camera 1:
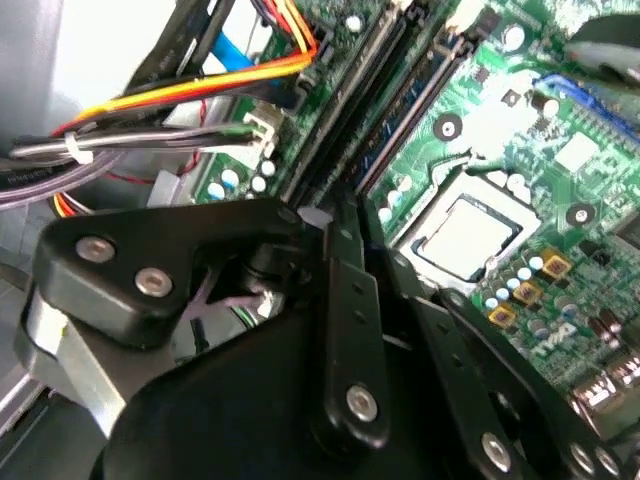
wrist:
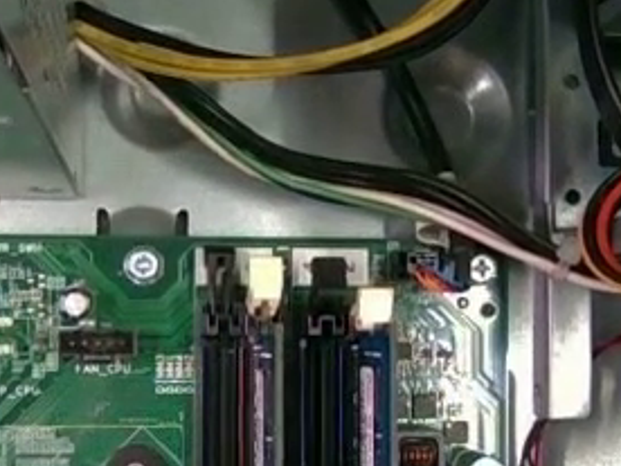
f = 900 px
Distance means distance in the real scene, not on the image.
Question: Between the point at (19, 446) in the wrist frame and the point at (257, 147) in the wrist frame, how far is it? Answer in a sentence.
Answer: The Euclidean distance from the point at (257, 147) in the wrist frame to the point at (19, 446) in the wrist frame measures 0.078 metres.

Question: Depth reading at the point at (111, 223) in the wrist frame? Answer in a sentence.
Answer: The camera sees the point at (111, 223) in the wrist frame at a depth of 0.192 metres.

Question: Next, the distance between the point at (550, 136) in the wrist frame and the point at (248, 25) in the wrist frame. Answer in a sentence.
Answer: A straight line from the point at (550, 136) in the wrist frame to the point at (248, 25) in the wrist frame would be 0.072 metres long.

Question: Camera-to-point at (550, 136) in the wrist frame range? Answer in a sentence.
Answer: The point at (550, 136) in the wrist frame lies at roughly 0.210 metres from the camera.

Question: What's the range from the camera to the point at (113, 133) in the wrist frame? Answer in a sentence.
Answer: The estimated depth of the point at (113, 133) in the wrist frame from the camera is 0.196 metres.

